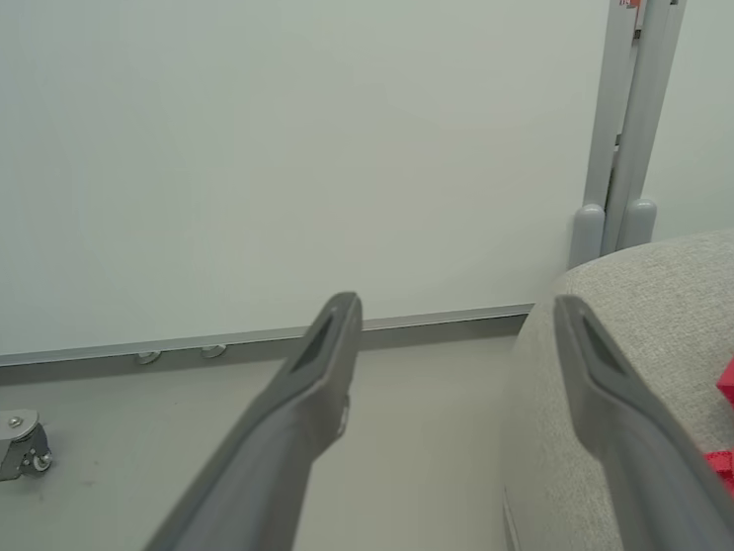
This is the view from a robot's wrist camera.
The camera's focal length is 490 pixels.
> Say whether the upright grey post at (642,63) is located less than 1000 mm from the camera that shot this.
Yes.
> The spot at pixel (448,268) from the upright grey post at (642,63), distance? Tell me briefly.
About 332 mm.
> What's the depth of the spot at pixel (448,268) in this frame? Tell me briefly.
Roughly 647 mm.
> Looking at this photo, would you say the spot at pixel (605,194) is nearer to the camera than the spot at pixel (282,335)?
Yes.
